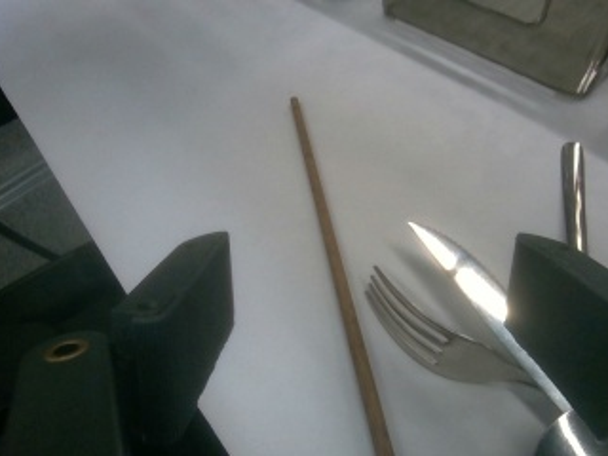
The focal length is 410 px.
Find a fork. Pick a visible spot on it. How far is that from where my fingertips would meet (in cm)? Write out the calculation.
Where the fingertips would meet: pixel (364, 252), depth ≈ 11.2 cm
Fork: pixel (458, 358), depth ≈ 16.2 cm
Ahead = object depth - fingertip depth = 16.2 - 11.2 = 5.0 cm
Right of the fingertips ≈ 4.1 cm
Down from the fingertips ≈ 4.5 cm
Straight-line distance = √(ahead² + right² + down²) = √(5.0² + 4.1² + 4.5²) = 7.9 cm
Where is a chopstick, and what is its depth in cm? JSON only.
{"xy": [333, 261], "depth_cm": 19.1}
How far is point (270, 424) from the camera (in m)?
0.16
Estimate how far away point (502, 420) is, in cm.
14.9
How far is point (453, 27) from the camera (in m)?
0.25
